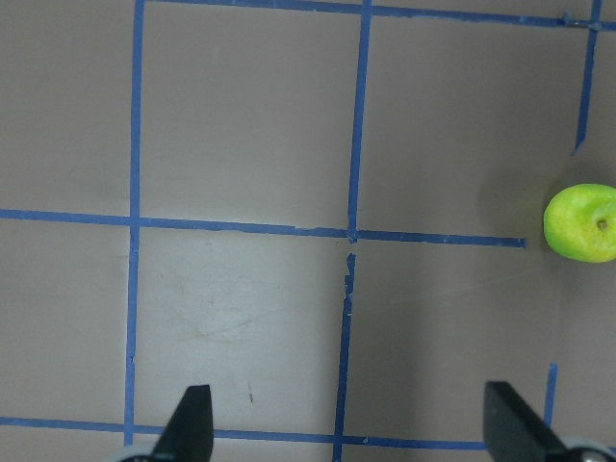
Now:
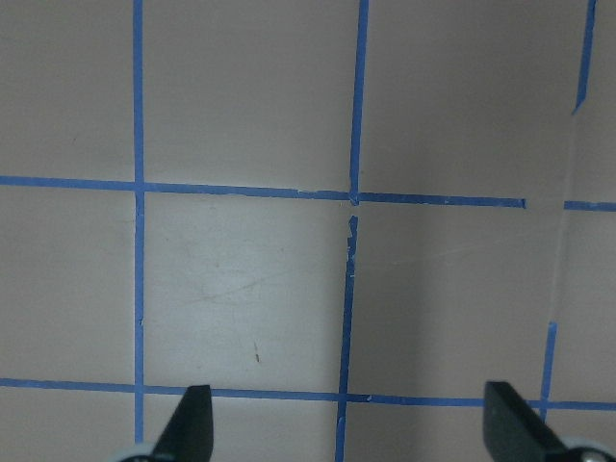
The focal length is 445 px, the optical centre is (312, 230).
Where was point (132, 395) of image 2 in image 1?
[121, 434]
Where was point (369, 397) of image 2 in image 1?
[365, 439]
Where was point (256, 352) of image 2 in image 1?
[250, 392]
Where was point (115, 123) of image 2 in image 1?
[111, 158]
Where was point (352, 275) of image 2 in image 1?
[349, 314]
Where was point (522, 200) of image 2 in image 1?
[521, 240]
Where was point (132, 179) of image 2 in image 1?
[127, 214]
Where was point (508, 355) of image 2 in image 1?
hidden
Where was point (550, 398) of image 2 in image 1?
hidden
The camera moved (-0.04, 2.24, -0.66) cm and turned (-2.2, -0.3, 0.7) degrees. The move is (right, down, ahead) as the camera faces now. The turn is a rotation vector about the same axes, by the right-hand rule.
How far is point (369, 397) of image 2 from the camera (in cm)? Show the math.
Match in image 1: (365, 439)
Lens distortion: small
Corrected for the turn = (365, 439) rotated by (2.2, 0.3, -0.7) degrees = (369, 418)
Disparity in y = 418 - 397 = 21 px
Pixels from centre = 418 - 230 = 188 px
Depth = (focal length * move down - pixels from centre * move ahead) / disparity = (445 * 2.24 - 188 * (-0.66)) / 21 = (996.8 - (-124.08)) / 21 = 1120.88 / 21 = 53.4 cm
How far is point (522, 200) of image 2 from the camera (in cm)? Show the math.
Match in image 1: (521, 240)
Lens distortion: small
Corrected for the turn = (521, 240) rotated by (2.2, 0.3, -0.7) degrees = (524, 220)
Disparity in y = 220 - 200 = 20 px
Pixels from centre = 220 - 230 = -10 px
Depth = (focal length * move down - pixels from centre * move ahead) / disparity = (445 * 2.24 - (-10) * (-0.66)) / 20 = (996.8 - 6.6) / 20 = 990.2 / 20 = 49.5 cm
